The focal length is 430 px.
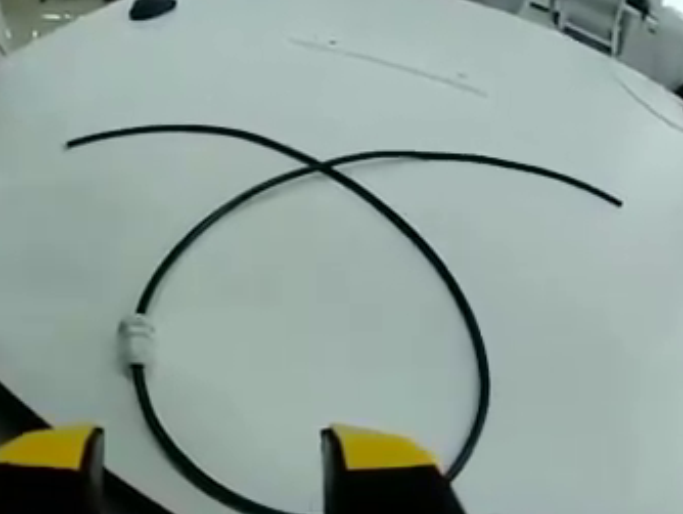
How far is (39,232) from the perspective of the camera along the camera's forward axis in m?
0.282

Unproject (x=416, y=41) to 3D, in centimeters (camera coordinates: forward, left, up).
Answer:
(64.5, -14.2, 34.4)

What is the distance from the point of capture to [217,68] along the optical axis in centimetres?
49.5

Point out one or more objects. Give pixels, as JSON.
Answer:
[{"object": "cable gland", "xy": [138, 345]}]

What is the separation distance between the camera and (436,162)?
1.349 feet

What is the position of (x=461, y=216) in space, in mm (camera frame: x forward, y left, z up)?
(364, -105, 34)

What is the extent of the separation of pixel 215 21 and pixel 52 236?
1.677 ft

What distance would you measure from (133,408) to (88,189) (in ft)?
0.688

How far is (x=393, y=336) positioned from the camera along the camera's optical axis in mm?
276

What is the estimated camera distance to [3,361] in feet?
0.679

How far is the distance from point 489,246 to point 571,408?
146 mm

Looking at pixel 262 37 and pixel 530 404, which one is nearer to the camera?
pixel 530 404

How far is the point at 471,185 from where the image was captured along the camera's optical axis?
1.302 ft

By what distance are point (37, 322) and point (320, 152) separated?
282mm

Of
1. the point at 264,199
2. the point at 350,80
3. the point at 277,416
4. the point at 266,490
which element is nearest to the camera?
the point at 266,490

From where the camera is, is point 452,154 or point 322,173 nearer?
point 322,173

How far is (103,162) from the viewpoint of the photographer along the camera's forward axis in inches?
13.68

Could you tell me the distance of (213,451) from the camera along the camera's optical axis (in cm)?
20.8
